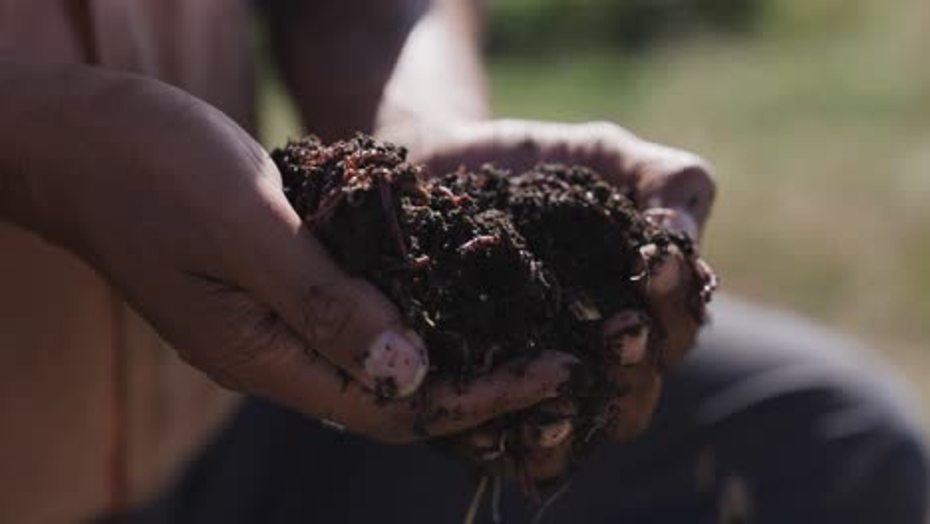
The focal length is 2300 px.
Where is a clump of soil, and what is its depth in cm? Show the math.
Pixel: (479, 255)
Endpoints: (273, 155), (698, 310)
Size in the image = √((698 − 273)² + (310 − 155)²) = 452 px
Real size ≈ 13.5 cm
Distance = focal length × real size ÷ size in the image = 2300 × 13.5 ÷ 452 = 68.7 cm
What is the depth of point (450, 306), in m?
0.676
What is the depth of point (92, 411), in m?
0.799
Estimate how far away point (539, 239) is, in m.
0.719
